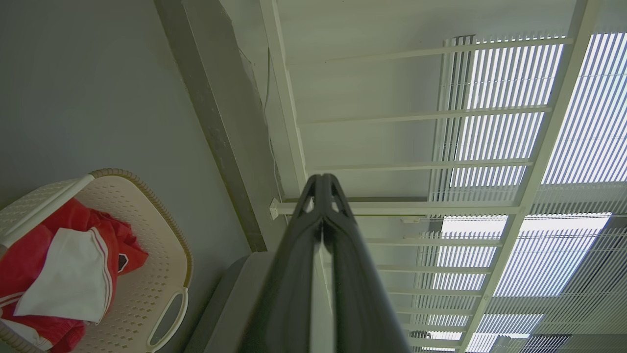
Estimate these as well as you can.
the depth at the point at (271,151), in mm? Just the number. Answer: 1107
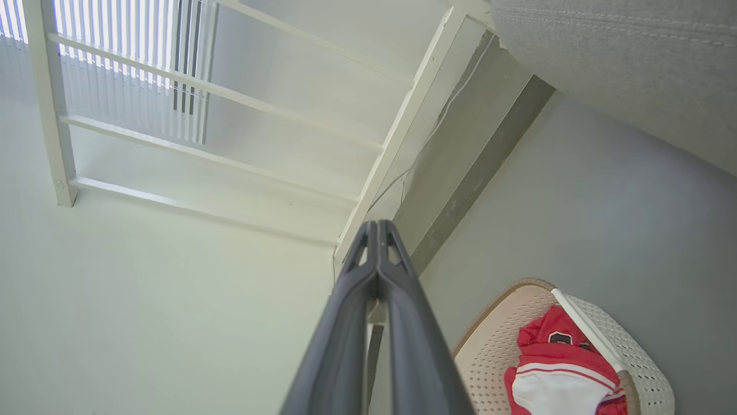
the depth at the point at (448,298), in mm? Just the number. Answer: 766
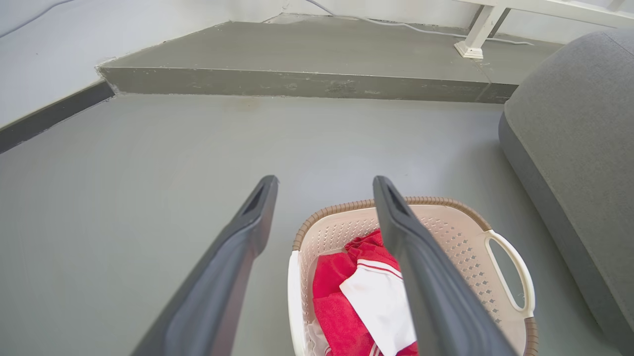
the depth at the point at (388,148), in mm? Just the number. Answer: 584
